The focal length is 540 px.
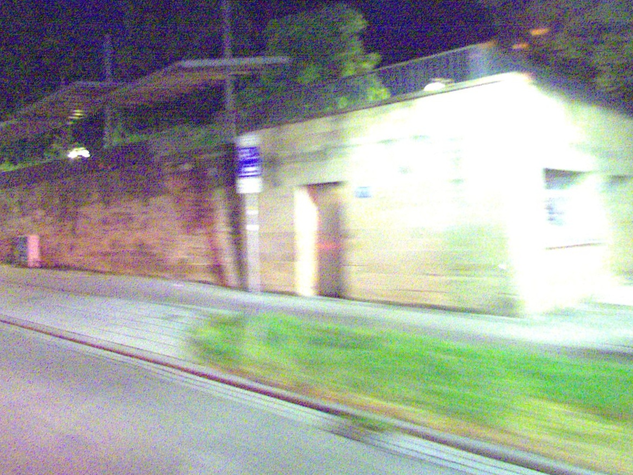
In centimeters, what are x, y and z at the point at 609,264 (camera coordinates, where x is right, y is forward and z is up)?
(549, 1051, -48)

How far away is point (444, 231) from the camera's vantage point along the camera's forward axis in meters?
8.87

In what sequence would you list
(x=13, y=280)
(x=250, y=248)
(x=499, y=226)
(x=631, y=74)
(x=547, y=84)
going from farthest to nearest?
(x=631, y=74)
(x=13, y=280)
(x=250, y=248)
(x=547, y=84)
(x=499, y=226)

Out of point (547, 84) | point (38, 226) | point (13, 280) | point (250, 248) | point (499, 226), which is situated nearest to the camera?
point (499, 226)

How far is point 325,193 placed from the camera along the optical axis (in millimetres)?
10742

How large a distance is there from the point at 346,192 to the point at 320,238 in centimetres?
132

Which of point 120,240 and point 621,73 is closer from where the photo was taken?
point 120,240

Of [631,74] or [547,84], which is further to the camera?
[631,74]

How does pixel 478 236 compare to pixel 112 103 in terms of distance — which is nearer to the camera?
pixel 478 236

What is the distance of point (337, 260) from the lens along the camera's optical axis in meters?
10.6

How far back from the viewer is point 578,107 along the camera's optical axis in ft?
33.1

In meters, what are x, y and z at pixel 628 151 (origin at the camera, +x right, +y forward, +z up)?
(6.55, 11.66, 1.78)

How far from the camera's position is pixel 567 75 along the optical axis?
39.0 ft

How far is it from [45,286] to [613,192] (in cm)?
1235

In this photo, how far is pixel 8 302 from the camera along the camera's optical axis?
9947 mm

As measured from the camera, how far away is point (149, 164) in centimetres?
1389

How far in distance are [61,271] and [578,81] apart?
47.7 ft

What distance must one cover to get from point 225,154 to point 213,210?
1.28 meters

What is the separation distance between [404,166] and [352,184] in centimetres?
107

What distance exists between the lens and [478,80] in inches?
335

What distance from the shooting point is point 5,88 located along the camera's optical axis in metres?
39.5

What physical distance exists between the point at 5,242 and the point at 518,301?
17115 mm

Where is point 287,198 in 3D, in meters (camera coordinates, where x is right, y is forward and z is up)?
(-0.58, 10.82, 0.76)
